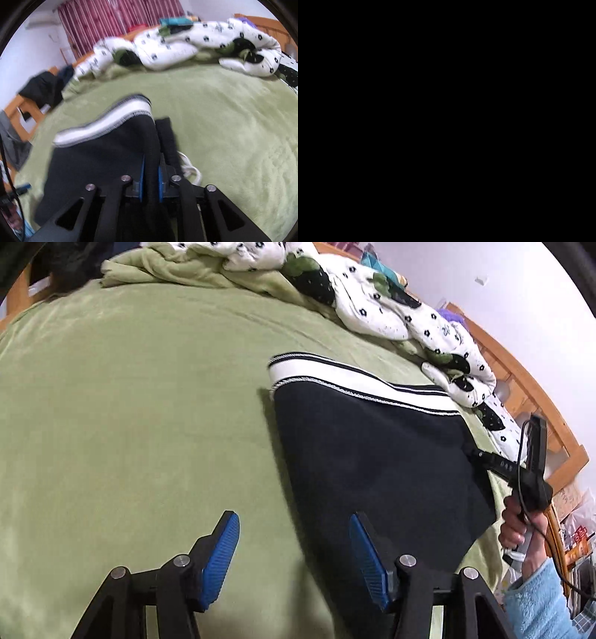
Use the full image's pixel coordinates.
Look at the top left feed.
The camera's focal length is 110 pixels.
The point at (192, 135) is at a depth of 20 centimeters.
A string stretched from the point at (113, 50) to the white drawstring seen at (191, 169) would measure 70 centimeters.
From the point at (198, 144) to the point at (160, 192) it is 14 centimeters.
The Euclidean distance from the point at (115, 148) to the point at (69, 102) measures 75 centimeters.
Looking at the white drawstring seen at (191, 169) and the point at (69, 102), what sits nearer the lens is the white drawstring seen at (191, 169).
